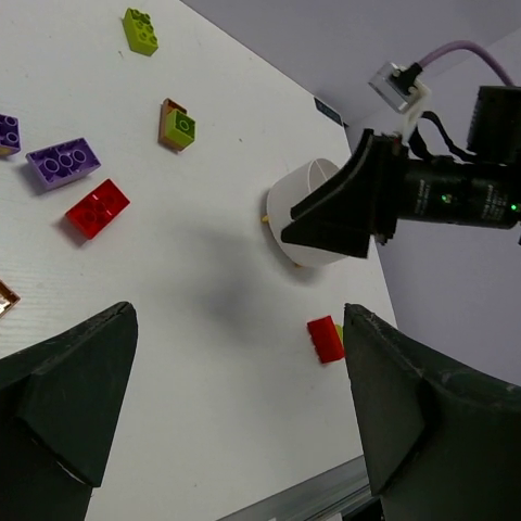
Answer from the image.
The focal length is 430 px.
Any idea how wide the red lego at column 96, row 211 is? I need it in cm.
3.1 centimeters
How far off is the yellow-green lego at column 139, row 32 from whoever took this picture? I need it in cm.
52.5 centimeters
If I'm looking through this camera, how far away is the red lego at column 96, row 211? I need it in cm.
39.6 centimeters
